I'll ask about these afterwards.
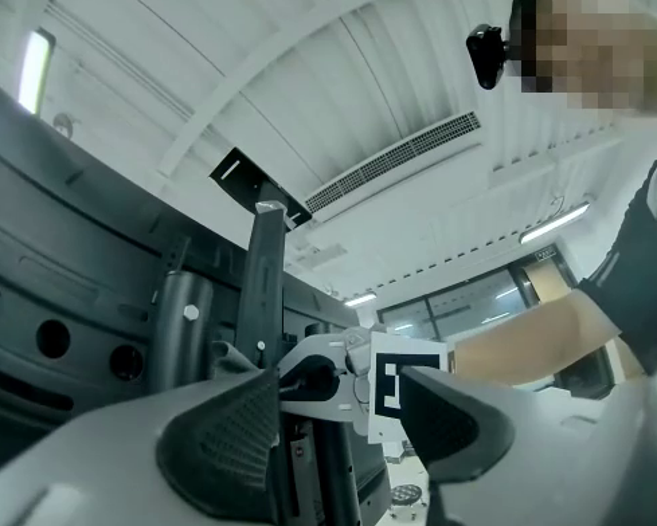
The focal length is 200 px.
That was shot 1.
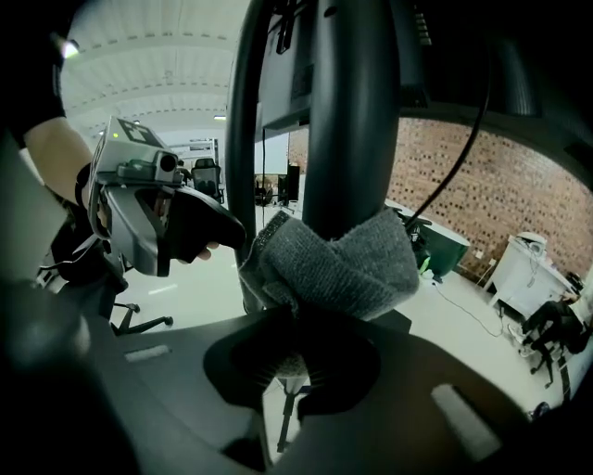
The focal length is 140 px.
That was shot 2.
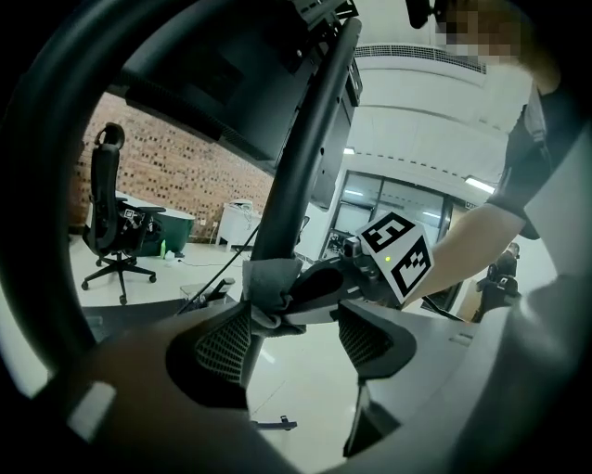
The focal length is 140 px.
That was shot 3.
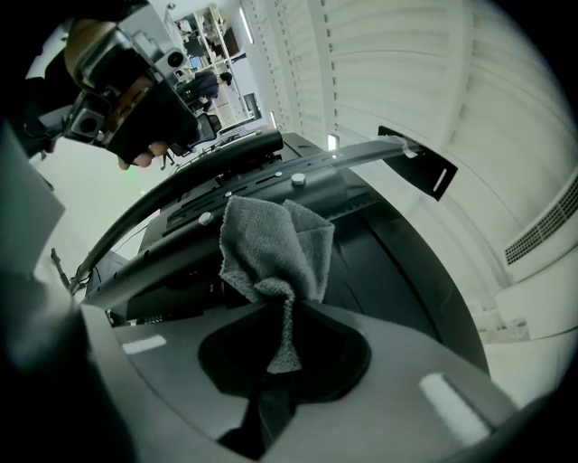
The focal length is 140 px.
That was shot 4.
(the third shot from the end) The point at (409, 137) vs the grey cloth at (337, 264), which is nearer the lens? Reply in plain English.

the grey cloth at (337, 264)

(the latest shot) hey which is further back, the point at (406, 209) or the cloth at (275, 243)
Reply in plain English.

The farther one is the point at (406, 209).

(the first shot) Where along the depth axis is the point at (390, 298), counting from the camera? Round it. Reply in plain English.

Somewhere near 12 feet.

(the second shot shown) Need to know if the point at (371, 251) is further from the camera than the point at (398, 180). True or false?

false

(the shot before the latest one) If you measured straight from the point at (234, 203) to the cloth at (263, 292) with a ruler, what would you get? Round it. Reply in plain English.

That's roughly 9 feet.

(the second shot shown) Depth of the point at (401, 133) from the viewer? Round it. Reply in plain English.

The point at (401, 133) sits about 5 feet away.

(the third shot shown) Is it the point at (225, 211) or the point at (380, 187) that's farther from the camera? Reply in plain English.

The point at (380, 187), I'd say.

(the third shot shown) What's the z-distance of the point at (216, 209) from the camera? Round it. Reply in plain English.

About 8 feet.

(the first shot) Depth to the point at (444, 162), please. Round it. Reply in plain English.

The depth is 4 feet.

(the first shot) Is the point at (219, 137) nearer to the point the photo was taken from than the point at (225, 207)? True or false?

true

